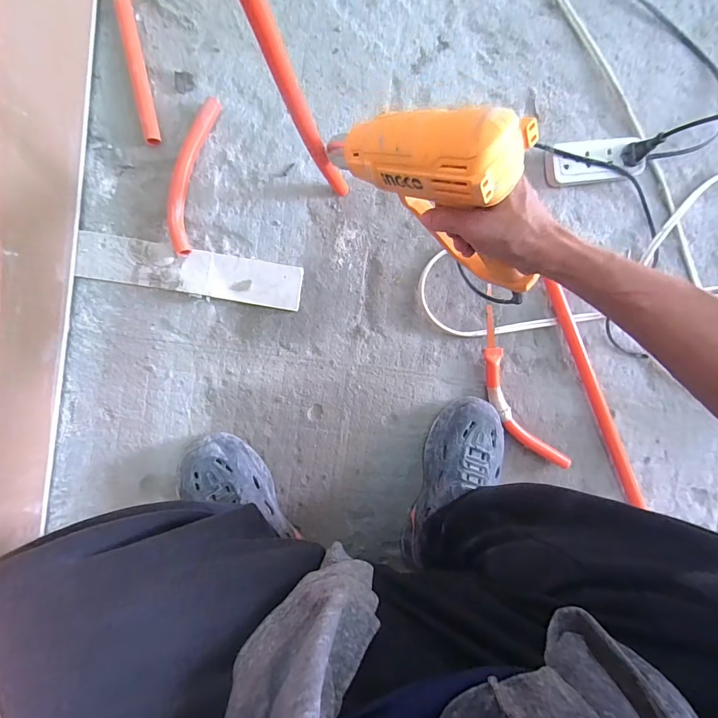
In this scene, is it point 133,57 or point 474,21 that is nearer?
point 133,57

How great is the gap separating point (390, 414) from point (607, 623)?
380 millimetres

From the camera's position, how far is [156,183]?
0.523m

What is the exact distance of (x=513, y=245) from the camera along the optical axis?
1.096 feet

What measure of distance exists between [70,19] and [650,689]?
0.789 m

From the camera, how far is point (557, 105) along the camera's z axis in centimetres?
60.8

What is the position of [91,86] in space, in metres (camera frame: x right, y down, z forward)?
(-0.354, -0.361, 0.498)

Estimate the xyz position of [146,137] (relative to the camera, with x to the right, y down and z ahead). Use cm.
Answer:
(-28.4, -29.7, 50.3)

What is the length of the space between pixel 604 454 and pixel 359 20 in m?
0.795

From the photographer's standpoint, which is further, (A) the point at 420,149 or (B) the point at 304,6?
(B) the point at 304,6

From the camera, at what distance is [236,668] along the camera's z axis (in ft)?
0.618

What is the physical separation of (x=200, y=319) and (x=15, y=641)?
43.9 centimetres

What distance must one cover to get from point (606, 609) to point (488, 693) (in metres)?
0.101

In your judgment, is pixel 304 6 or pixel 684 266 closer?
pixel 304 6

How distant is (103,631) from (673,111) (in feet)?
3.173

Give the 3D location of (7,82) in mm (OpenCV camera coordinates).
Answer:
(-367, -288, 393)

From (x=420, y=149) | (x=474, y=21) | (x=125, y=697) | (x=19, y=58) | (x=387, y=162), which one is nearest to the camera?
(x=125, y=697)

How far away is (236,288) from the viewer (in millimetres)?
534

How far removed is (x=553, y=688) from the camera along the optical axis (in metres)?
0.179

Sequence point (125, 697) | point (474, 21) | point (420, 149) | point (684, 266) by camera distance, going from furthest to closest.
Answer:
point (684, 266)
point (474, 21)
point (420, 149)
point (125, 697)

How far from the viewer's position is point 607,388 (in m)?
0.656

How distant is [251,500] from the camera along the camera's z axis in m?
0.508

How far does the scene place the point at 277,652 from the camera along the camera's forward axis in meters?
0.195
